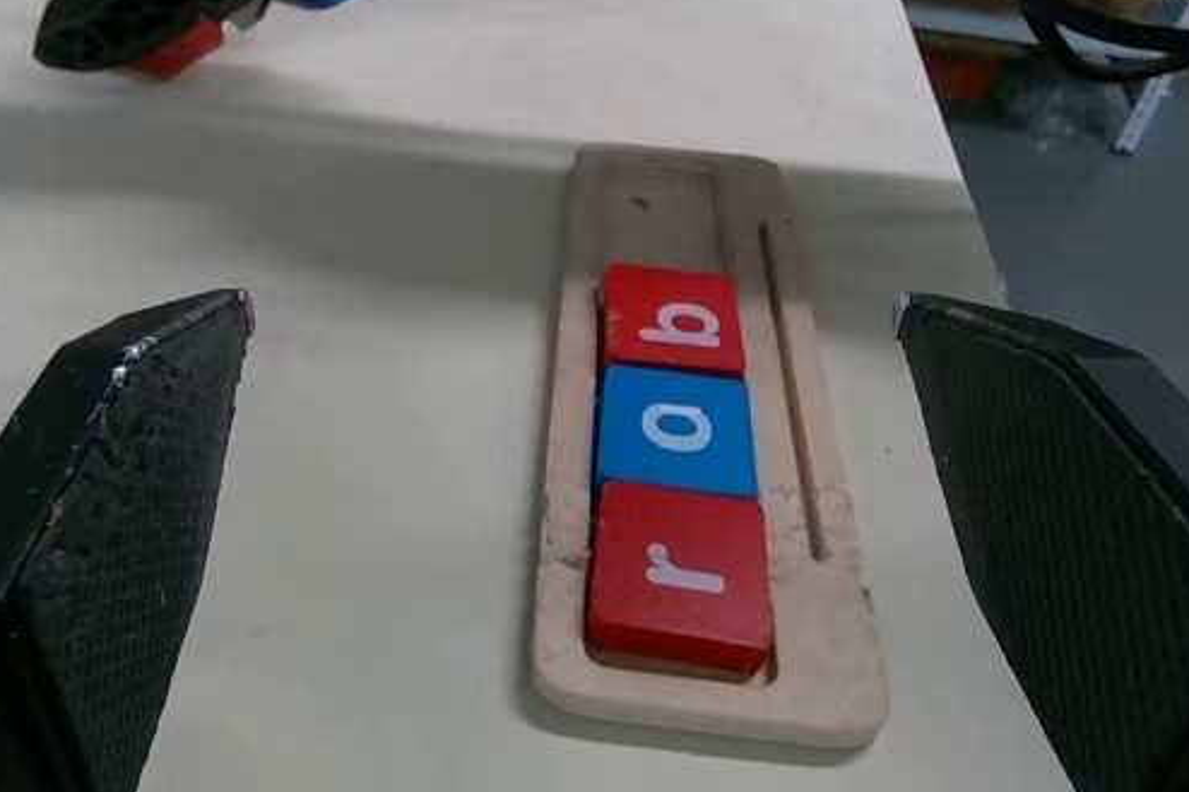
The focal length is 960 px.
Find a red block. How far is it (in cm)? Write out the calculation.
Pixel: (677, 578)
Opposite edges: (592, 566), (769, 591)
Span in pixels = sqrt((769 - 592)^2 + (591 - 566)^2) = 179 px
Real span: about 3.1 cm
Distance from the camera = focal length * real span / span in pixels = 960 * 3.1 / 179 = 16.6 cm
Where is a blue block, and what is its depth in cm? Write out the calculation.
Pixel: (672, 432)
Opposite edges: (600, 427), (751, 435)
Span in pixels = sqrt((751 - 600)^2 + (435 - 427)^2) = 151 px
Real span: about 3.1 cm
Distance from the camera = focal length * real span / span in pixels = 960 * 3.1 / 151 = 19.7 cm
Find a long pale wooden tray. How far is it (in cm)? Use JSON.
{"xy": [672, 210], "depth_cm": 26.7}
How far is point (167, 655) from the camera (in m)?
0.08
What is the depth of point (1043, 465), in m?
0.08
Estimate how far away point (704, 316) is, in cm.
22.2
